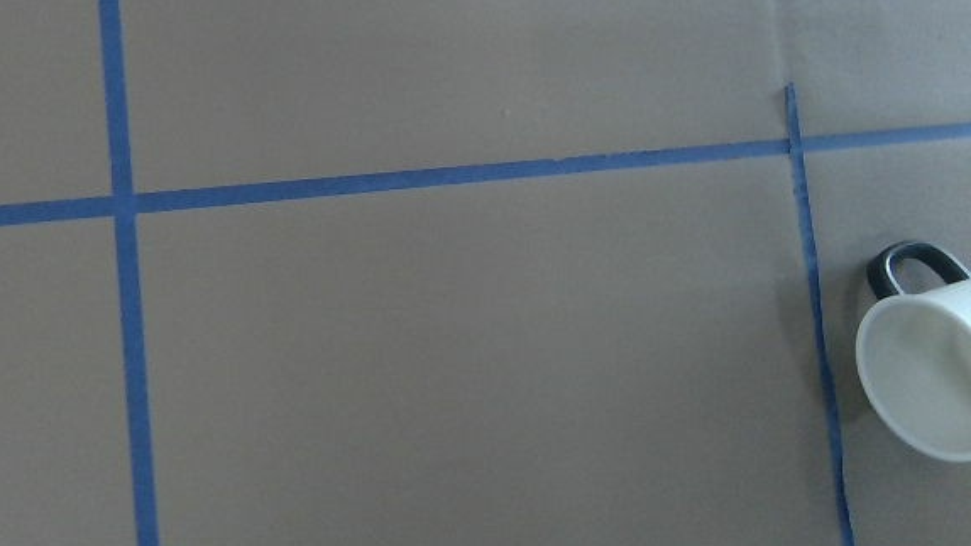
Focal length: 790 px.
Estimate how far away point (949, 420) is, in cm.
47.0
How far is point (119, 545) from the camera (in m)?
0.371
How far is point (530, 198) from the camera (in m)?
0.444
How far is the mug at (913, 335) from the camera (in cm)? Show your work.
Physical span: about 12.5 cm
Edges: (913, 242), (913, 447)
Span in pixels = 447 - 242 = 205 px
Depth = focal length * physical span / span in pixels = 790 * 12.5 / 205 = 48.2 cm
